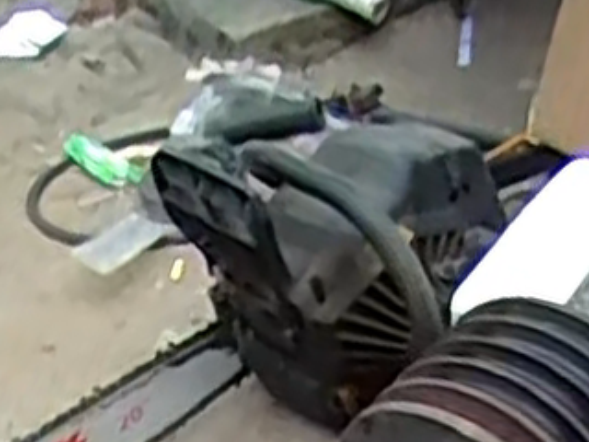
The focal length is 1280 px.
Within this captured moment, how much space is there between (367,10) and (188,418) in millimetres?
376

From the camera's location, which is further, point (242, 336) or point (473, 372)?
point (242, 336)

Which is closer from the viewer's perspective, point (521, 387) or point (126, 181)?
point (521, 387)

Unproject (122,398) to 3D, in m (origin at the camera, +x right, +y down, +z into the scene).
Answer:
(-0.130, 0.135, 0.978)

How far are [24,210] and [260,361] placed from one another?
12.84 inches

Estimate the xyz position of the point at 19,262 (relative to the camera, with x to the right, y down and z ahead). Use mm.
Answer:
(-248, 38, 1178)

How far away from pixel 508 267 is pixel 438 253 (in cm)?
13.0

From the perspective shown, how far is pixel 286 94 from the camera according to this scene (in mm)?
1172

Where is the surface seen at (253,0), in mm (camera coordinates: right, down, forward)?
(-36, -194, 1147)

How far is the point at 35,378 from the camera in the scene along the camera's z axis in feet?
3.646

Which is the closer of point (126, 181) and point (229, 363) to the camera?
point (229, 363)

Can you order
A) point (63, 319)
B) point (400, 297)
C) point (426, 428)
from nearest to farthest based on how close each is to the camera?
point (426, 428) → point (400, 297) → point (63, 319)

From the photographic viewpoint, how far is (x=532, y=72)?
1067mm

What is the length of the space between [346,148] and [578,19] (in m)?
0.197

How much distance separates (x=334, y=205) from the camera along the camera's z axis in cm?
90.2

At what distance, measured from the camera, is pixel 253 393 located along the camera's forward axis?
1.041 metres

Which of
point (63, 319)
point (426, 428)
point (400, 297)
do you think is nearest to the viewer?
point (426, 428)

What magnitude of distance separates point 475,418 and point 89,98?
2.215 ft

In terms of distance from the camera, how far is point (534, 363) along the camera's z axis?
80.6 cm

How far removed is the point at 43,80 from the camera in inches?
52.70

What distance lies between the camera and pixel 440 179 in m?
0.926

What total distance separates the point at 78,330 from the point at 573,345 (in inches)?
19.34

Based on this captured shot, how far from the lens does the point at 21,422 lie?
107.0 centimetres
